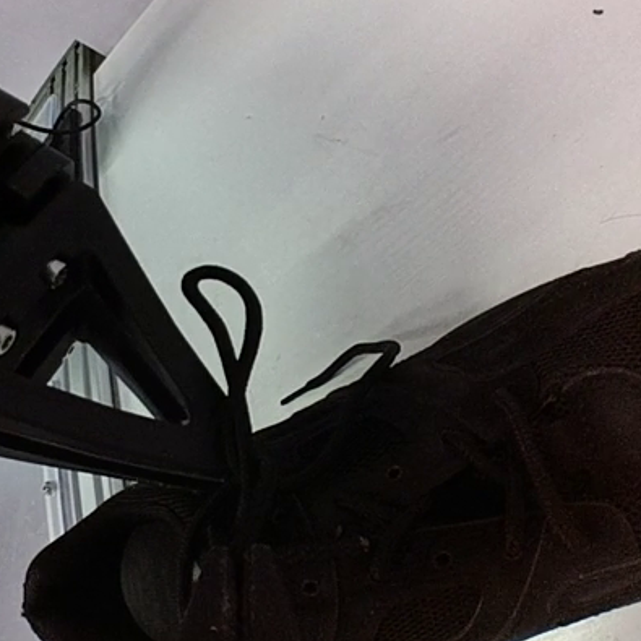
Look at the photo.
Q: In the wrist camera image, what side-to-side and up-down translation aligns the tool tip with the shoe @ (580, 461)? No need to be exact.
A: Right: 7 centimetres, up: 1 centimetre
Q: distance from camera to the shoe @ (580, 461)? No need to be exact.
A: 10 centimetres
